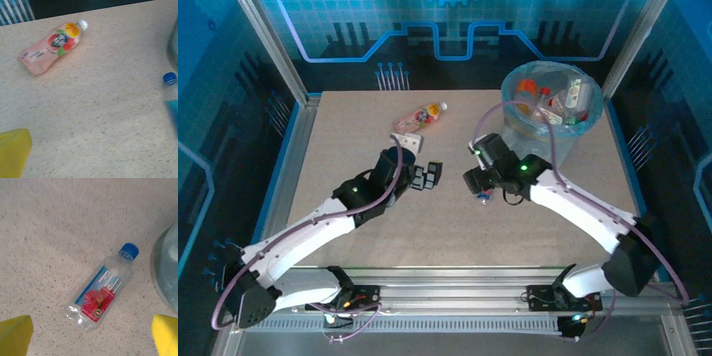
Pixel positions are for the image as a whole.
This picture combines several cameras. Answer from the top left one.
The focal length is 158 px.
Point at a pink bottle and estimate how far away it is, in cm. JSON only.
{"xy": [51, 48], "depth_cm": 39.1}
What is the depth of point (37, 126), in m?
0.33
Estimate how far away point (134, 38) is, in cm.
48.8
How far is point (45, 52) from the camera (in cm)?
38.2
